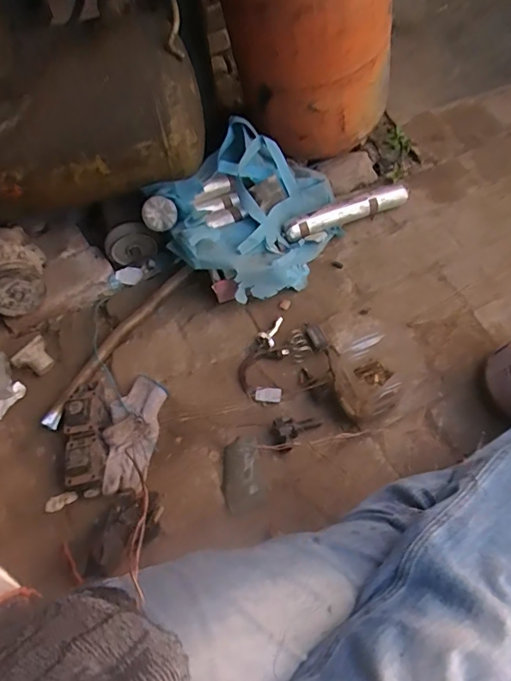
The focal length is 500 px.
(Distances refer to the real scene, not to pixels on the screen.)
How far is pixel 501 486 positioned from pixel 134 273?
789 millimetres

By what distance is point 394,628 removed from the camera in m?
0.45

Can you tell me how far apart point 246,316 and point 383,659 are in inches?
24.74

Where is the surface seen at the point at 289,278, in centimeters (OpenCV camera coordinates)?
(6.5, -11.8, 94.2)

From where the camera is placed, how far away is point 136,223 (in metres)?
1.00

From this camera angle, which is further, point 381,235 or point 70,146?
point 381,235

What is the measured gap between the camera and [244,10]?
89.7 centimetres

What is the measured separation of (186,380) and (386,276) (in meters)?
0.43

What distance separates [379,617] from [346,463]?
0.35m

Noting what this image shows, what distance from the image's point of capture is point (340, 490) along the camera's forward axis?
79.3 cm

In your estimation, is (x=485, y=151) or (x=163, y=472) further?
(x=485, y=151)

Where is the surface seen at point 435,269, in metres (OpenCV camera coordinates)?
(0.346, -0.136, 0.949)

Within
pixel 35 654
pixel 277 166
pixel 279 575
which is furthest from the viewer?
pixel 277 166

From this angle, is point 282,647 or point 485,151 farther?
point 485,151

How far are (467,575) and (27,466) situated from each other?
71.5 centimetres

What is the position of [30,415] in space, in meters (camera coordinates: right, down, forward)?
(-0.407, 0.136, 0.902)

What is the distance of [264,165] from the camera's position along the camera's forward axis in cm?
101.3

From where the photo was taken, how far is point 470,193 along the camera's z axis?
103.5 centimetres

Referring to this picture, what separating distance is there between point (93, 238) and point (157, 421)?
50.3 cm

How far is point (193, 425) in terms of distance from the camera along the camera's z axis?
34.15 inches

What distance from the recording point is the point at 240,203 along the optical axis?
101.2 cm

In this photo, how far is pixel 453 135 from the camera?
111.6 cm

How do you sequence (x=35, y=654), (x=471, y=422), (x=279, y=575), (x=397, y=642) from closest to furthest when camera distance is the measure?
(x=35, y=654) < (x=397, y=642) < (x=279, y=575) < (x=471, y=422)
